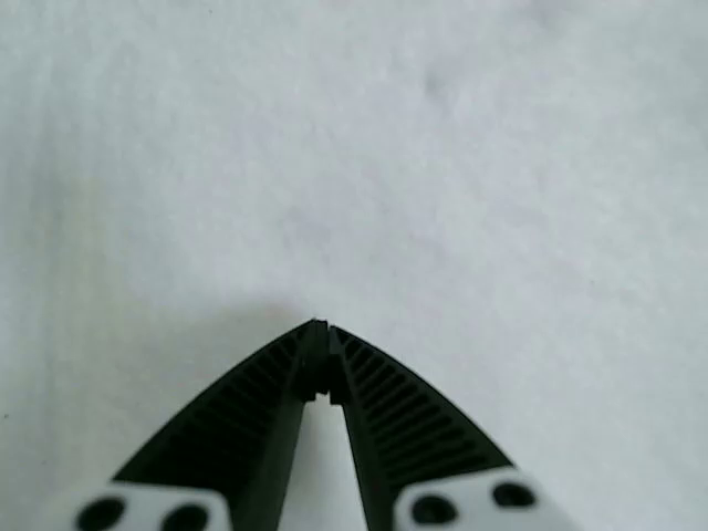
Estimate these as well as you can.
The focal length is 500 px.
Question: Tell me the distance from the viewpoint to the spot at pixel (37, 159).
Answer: ~161 mm

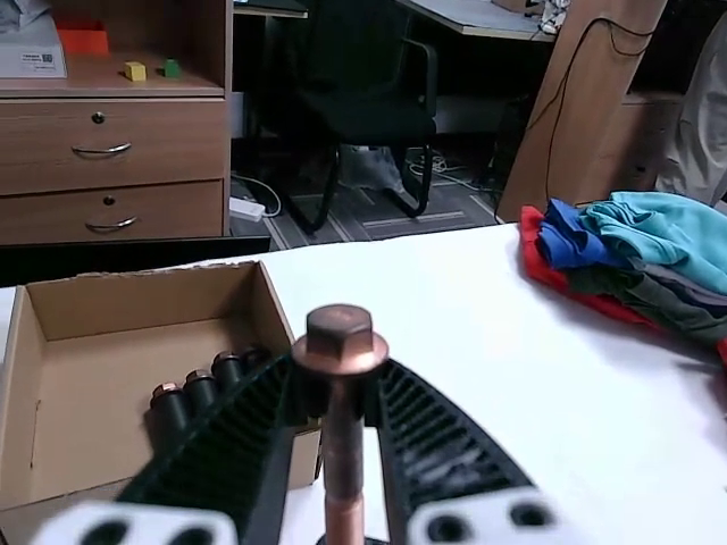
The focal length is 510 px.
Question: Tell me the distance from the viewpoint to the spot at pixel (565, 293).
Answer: ~510 mm

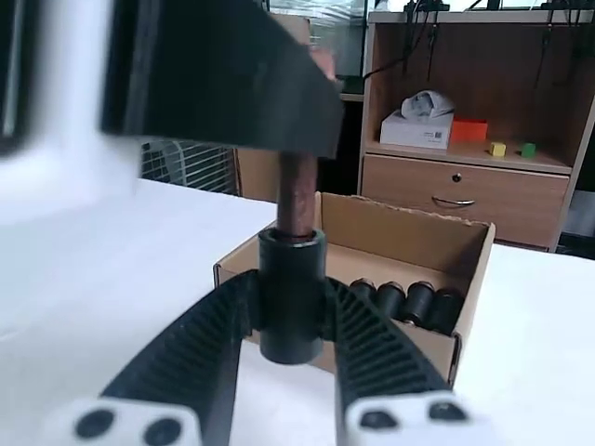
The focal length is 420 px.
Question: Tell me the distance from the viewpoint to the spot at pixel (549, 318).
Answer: ~315 mm

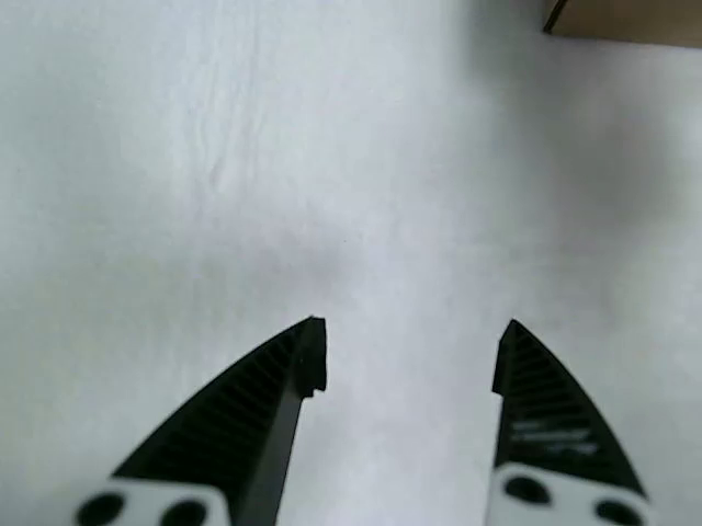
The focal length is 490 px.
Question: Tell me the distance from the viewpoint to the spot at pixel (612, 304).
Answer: ~189 mm

